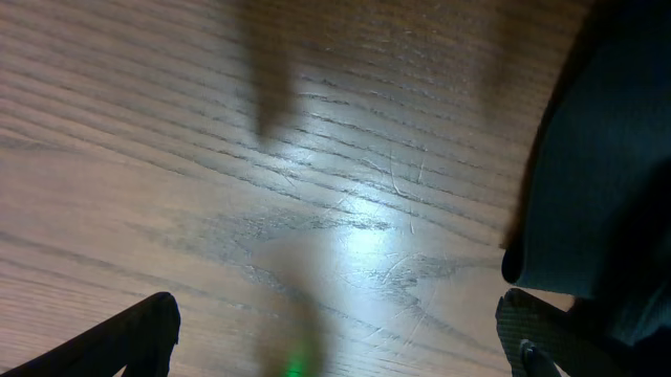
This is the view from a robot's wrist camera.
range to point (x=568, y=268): 6.0 in
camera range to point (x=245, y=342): 8.1 in
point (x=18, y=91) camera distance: 5.2 in
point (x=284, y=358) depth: 8.4 in
